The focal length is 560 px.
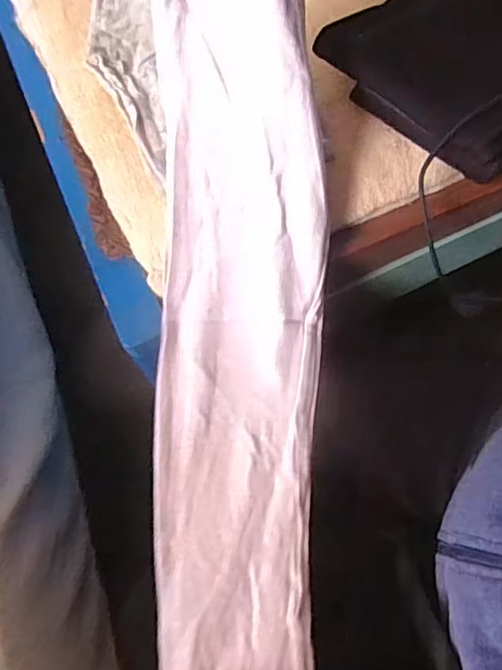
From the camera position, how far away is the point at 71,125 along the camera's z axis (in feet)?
1.91

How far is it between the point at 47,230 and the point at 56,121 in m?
0.60

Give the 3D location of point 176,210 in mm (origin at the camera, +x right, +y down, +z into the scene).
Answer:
(-61, -109, 488)

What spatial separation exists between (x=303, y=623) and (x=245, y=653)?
0.04 metres

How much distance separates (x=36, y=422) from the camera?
0.68 meters

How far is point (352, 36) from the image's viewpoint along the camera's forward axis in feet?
1.67

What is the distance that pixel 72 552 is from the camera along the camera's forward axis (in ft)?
2.05

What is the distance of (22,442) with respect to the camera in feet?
2.06

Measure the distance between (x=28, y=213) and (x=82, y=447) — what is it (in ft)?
1.52

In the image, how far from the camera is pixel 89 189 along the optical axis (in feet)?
1.79

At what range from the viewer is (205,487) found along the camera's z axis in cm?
45.8

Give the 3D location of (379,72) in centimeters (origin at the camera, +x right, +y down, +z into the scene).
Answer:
(12.2, -25.0, 50.4)

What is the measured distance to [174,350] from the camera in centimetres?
49.5

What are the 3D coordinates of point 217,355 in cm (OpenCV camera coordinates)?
(-2.6, 1.5, 49.5)

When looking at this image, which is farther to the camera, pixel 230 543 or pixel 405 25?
pixel 405 25

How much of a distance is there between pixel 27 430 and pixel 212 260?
30.2 cm

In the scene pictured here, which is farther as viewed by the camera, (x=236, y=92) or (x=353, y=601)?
(x=353, y=601)

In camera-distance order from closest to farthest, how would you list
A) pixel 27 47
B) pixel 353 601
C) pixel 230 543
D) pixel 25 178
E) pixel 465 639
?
1. pixel 465 639
2. pixel 230 543
3. pixel 353 601
4. pixel 27 47
5. pixel 25 178

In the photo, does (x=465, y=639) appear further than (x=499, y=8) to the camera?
No

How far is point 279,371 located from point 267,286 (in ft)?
0.25

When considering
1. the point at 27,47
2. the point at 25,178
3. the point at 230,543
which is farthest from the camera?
the point at 25,178

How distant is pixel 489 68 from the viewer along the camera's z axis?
0.48 metres

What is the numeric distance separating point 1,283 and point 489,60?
0.64 meters
